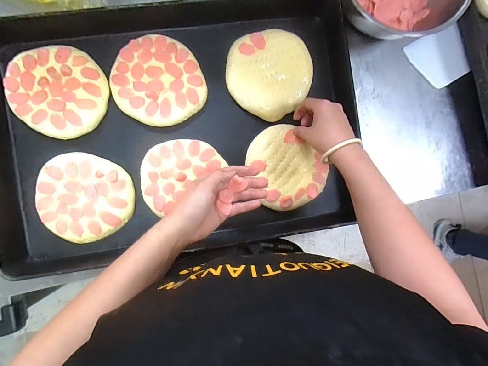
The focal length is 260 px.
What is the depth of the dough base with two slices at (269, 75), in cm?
45.6
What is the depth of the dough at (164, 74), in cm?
44.1
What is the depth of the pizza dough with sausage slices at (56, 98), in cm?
42.8
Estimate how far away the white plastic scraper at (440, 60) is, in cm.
50.1
